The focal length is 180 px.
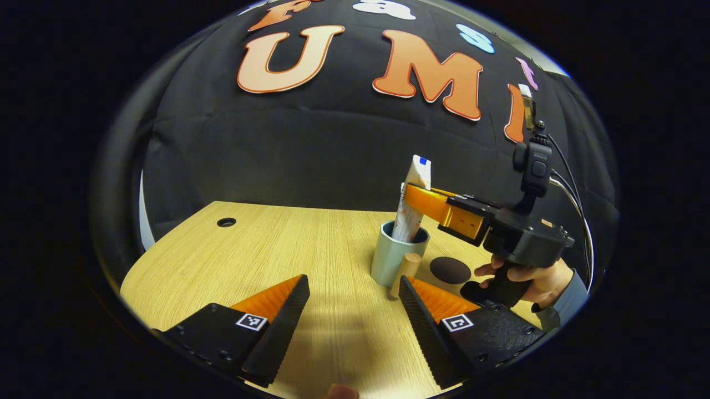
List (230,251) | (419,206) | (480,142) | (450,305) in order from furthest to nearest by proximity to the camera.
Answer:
(480,142) > (230,251) > (419,206) > (450,305)

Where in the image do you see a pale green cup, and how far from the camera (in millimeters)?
(389,257), 256 millimeters

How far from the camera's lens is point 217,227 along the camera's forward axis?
37.0 centimetres

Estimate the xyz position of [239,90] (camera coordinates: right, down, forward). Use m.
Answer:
(-0.325, -0.365, 0.322)

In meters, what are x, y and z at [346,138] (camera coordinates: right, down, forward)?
(-0.022, -0.200, 0.453)

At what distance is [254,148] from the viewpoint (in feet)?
1.412

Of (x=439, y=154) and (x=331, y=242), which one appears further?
(x=439, y=154)

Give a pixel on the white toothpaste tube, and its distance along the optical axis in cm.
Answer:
(406, 225), 24.4 cm

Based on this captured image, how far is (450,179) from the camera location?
0.560 metres

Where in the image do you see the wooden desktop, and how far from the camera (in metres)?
(266, 260), 0.300 metres

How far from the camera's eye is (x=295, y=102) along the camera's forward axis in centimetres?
37.9

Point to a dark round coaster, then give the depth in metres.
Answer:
(451, 270), 0.313 metres

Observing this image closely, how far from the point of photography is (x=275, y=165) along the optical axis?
0.469m

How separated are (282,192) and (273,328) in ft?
1.652

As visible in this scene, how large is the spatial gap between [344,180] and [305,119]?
9.02 inches

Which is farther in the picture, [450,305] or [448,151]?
[448,151]

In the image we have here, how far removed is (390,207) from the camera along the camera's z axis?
1.953 feet

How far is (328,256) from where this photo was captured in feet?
1.129

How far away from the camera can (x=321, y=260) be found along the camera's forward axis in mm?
331

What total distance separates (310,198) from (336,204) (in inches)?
3.30

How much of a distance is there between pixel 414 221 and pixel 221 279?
1.133ft
